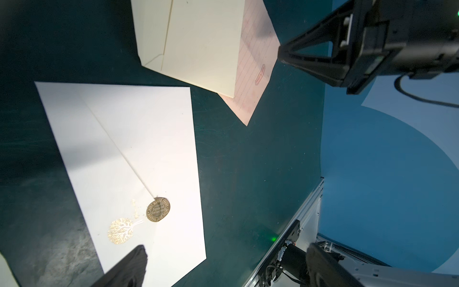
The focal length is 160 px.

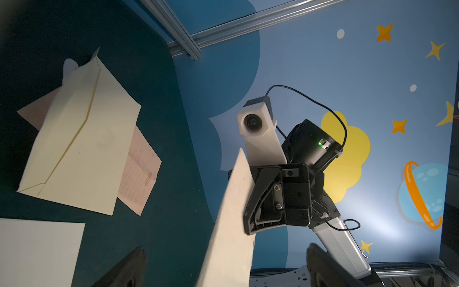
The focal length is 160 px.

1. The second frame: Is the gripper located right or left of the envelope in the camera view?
right
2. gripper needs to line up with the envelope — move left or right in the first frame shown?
left
